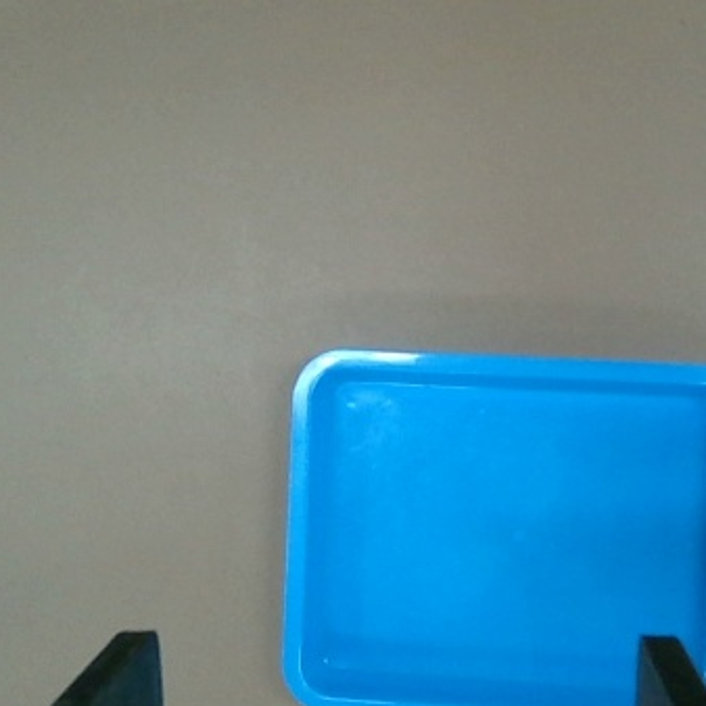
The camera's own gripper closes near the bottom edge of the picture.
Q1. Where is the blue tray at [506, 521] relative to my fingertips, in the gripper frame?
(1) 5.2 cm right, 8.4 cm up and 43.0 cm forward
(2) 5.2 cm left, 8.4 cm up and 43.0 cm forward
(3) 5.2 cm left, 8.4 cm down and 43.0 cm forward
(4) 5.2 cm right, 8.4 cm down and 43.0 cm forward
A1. 4

